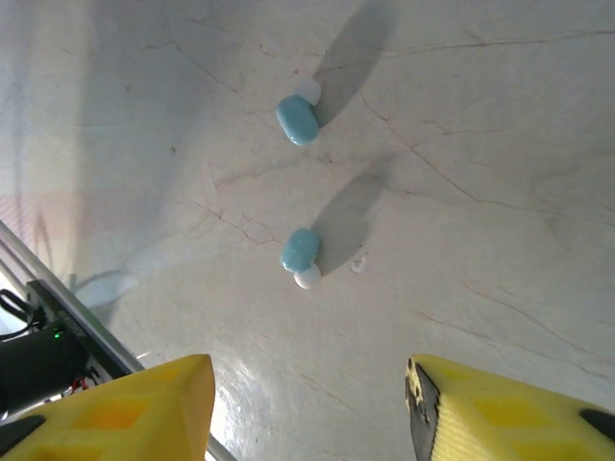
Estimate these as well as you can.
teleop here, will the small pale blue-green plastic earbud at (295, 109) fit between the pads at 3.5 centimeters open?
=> Yes
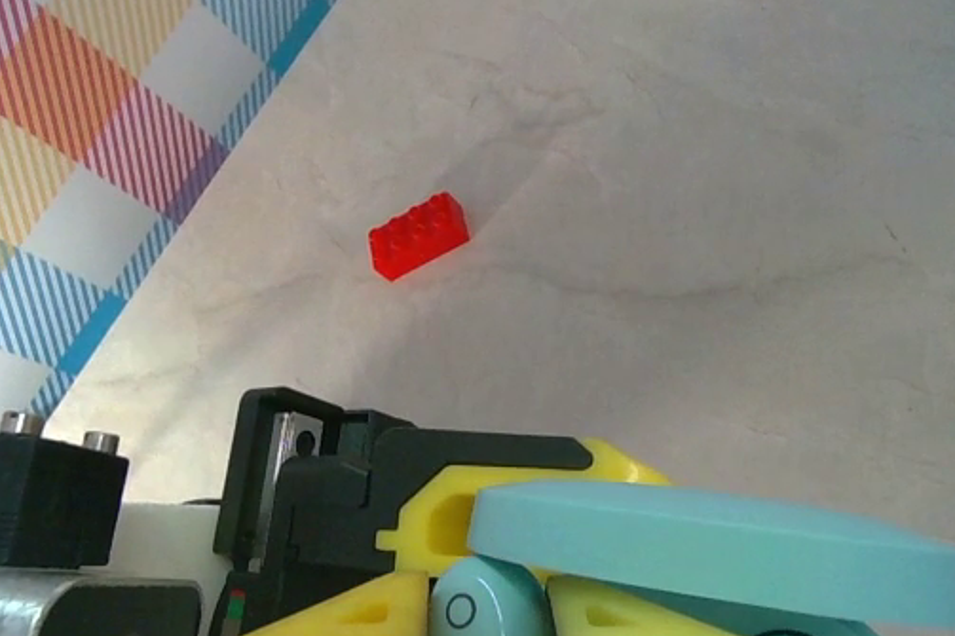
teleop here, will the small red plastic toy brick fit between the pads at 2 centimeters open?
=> No
